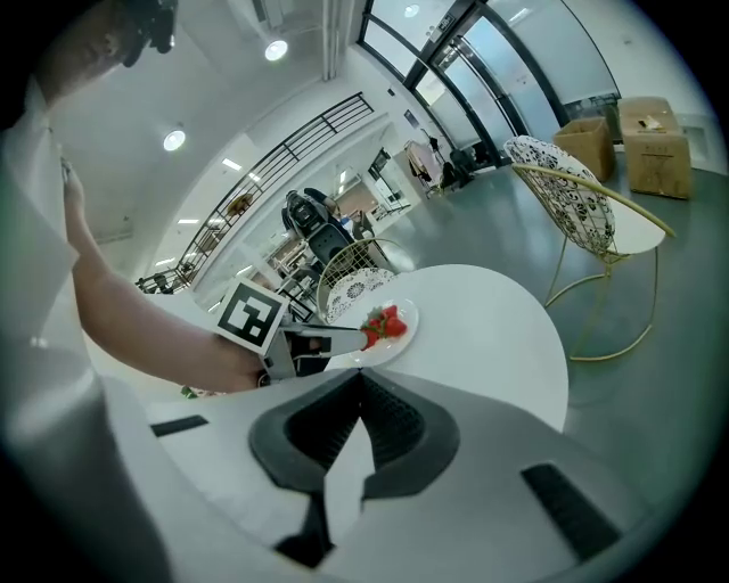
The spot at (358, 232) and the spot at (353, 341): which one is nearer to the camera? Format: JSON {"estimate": "spot at (353, 341)"}
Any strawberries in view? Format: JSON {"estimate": true}
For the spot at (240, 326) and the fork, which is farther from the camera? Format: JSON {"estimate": null}
